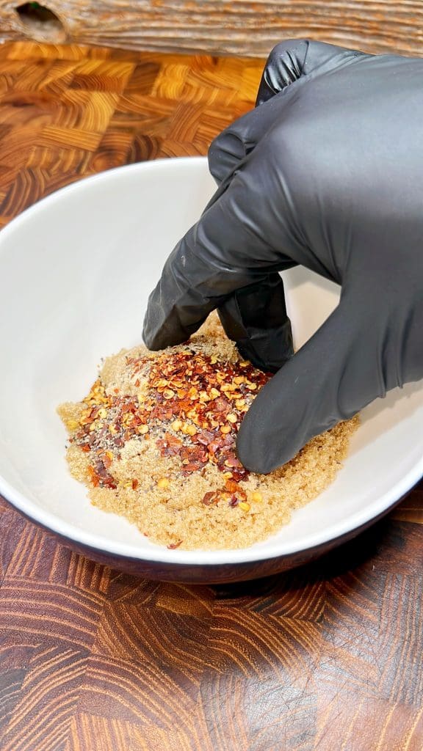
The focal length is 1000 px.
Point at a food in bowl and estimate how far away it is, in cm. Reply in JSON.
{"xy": [189, 447], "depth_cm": 34.1}
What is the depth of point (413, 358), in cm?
28.4
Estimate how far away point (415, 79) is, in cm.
26.9
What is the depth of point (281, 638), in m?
0.34
